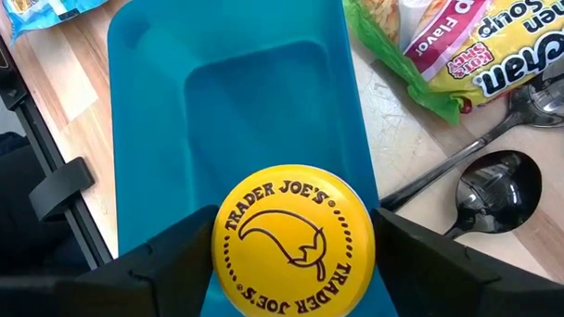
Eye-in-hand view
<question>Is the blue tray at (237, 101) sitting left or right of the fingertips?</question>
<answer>Left</answer>
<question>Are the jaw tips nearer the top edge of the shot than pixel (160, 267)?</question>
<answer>Yes</answer>
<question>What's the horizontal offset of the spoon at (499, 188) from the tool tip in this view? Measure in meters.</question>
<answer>Right: 0.120 m</answer>
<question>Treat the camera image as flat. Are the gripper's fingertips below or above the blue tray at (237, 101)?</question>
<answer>Below</answer>
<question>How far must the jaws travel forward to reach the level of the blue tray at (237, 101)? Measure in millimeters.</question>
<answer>125 mm</answer>
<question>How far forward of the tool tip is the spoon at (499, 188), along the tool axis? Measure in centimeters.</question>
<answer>5.9 cm</answer>
